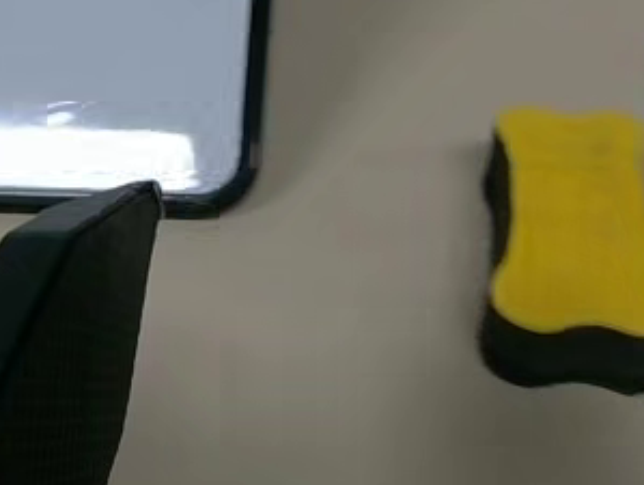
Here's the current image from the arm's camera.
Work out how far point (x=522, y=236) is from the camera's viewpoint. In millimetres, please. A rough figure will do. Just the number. 181
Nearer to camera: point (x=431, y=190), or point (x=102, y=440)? point (x=102, y=440)
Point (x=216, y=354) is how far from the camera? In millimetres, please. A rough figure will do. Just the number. 181
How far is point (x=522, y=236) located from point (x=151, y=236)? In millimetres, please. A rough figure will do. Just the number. 100
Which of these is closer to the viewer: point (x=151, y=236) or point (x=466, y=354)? point (x=151, y=236)
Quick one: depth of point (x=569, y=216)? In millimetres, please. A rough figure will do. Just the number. 184
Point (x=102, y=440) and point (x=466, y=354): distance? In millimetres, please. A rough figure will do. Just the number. 108
